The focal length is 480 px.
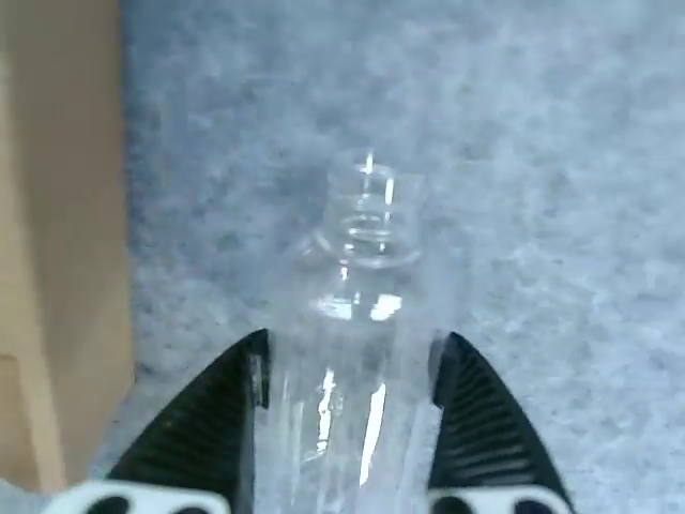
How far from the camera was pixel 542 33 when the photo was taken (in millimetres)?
97

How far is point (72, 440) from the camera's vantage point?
11.0 cm

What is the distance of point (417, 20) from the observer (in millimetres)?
97

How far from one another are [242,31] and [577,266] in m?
0.096

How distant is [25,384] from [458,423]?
0.086 meters

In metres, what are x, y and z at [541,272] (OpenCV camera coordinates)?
(0.048, 0.004, 0.124)

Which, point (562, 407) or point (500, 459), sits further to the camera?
point (562, 407)

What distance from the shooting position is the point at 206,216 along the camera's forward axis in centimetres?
12.1

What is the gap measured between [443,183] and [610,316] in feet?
0.197

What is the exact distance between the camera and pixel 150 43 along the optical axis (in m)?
0.103

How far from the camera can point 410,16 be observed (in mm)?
97

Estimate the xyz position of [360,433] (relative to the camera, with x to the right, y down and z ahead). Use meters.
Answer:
(0.002, 0.054, 0.147)

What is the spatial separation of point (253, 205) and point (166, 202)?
0.071ft

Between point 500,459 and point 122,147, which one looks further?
point 122,147

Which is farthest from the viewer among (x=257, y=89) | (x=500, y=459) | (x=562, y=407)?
(x=562, y=407)

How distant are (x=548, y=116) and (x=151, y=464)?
10.2cm

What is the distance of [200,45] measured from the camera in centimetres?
10.2

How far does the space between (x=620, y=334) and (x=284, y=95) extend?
4.24 inches

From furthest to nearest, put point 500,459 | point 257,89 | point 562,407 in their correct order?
point 562,407, point 257,89, point 500,459

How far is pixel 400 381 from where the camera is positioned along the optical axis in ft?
0.448

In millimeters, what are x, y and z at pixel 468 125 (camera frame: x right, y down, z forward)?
(25, -29, 107)

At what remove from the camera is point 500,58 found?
10.0 cm
